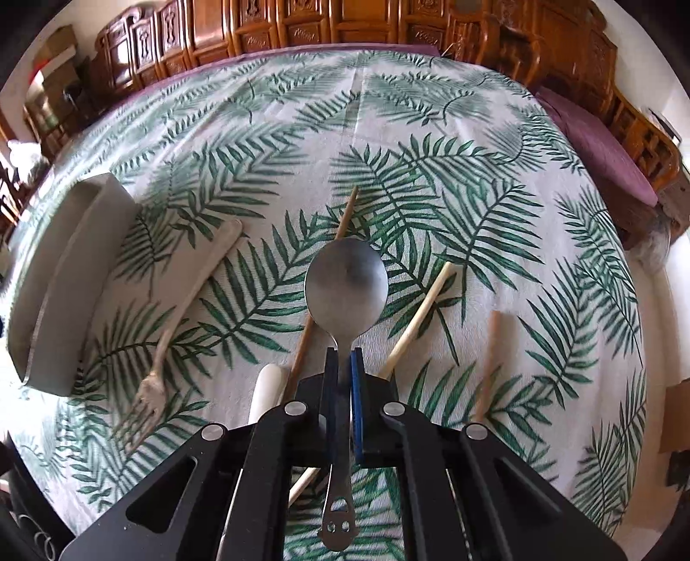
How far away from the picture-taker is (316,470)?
0.109 m

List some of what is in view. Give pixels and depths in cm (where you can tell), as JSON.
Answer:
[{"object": "metal fork", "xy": [164, 341], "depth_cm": 14.2}, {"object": "grey tray", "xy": [65, 281]}, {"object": "metal spoon", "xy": [344, 285], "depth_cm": 13.2}]

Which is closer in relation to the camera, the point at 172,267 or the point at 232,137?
the point at 172,267

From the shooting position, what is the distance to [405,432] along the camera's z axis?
0.068 m

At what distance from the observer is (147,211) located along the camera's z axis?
0.635 feet

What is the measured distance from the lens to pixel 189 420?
4.81 inches

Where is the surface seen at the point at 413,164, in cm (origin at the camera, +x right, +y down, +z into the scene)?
(5.7, -10.3, 19.4)

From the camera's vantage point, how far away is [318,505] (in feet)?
0.337

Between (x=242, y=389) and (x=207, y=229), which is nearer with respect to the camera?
(x=242, y=389)

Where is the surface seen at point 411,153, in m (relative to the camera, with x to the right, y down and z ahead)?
(0.058, -0.117, 0.199)

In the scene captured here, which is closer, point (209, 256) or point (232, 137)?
point (209, 256)

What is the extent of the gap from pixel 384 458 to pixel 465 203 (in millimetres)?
178

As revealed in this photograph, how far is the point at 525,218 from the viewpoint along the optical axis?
6.67 inches

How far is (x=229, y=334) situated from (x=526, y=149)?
1.081 feet

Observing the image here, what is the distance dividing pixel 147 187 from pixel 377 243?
0.818 ft

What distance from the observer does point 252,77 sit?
1.024ft

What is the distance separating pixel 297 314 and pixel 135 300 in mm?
132

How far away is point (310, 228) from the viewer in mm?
170
